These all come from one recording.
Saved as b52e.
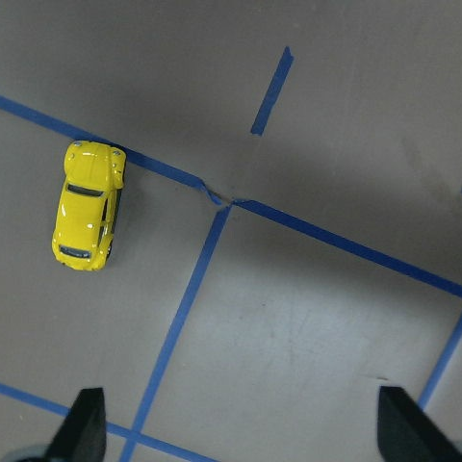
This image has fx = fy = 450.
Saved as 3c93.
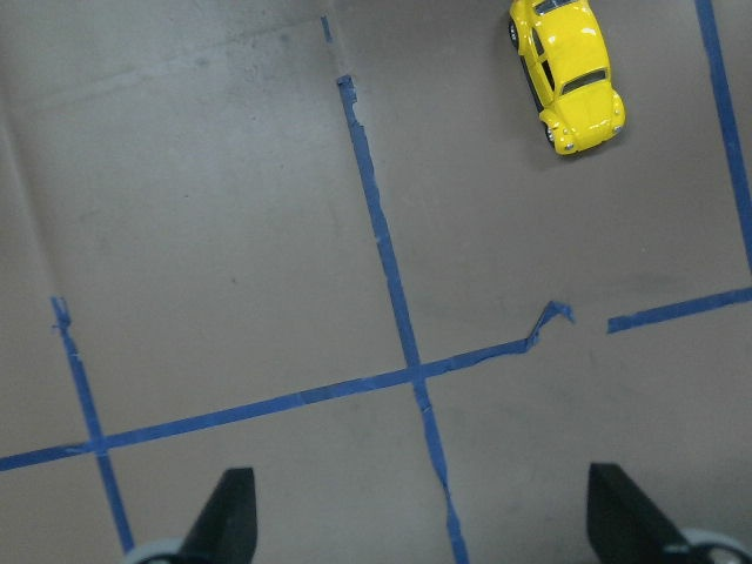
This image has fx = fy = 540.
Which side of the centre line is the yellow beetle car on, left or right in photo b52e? left
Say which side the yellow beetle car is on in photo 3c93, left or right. right
